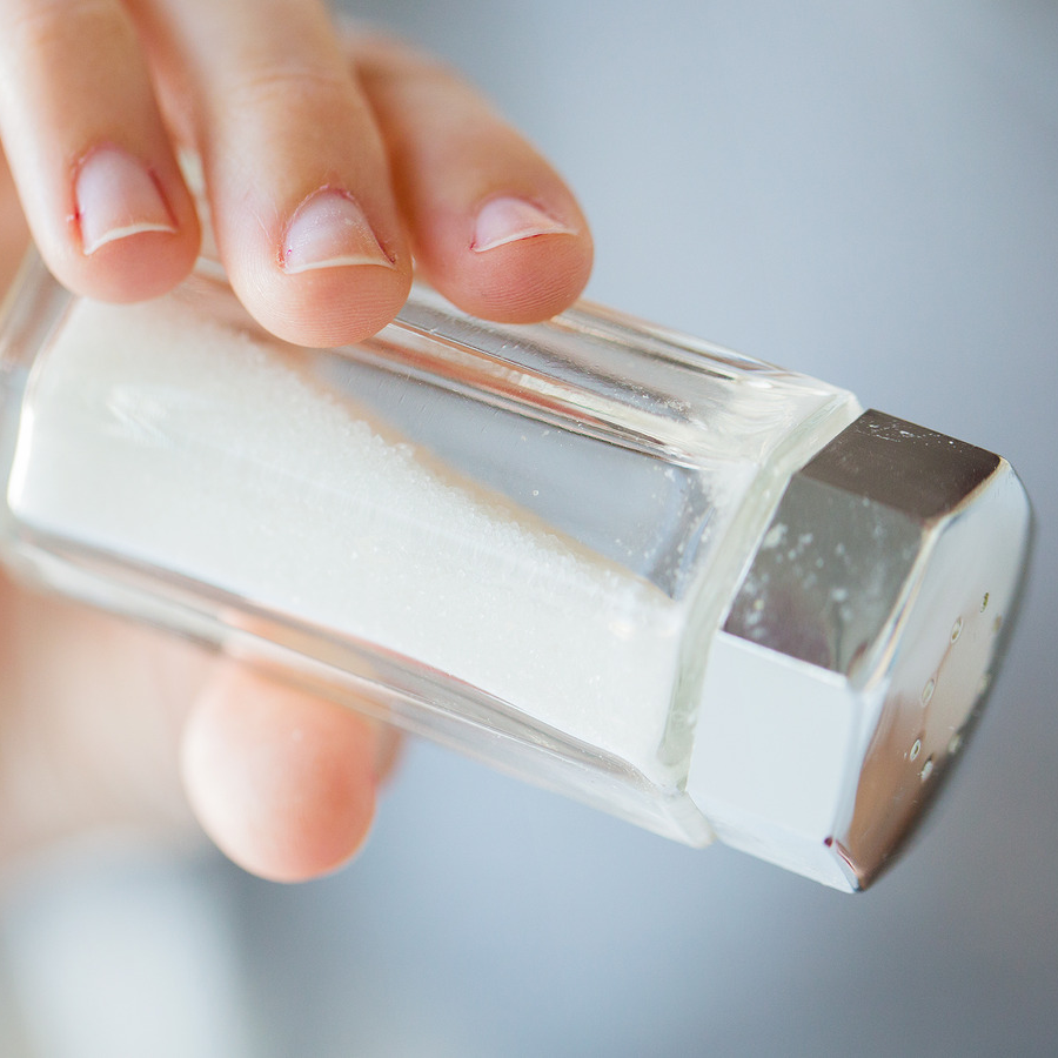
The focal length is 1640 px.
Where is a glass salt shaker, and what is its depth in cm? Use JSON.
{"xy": [528, 547], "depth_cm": 14.7}
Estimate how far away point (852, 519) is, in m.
0.14
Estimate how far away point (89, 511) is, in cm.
17.1
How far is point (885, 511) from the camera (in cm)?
13.5
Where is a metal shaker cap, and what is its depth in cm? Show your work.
Pixel: (861, 648)
Opposite edges: (774, 859), (948, 437)
Size in the image = sqrt((948 - 774)^2 + (859 - 437)^2) = 456 px
Real size ≈ 3.8 cm
Depth = focal length * real size / size in the image = 1640 * 3.8 / 456 = 13.7 cm
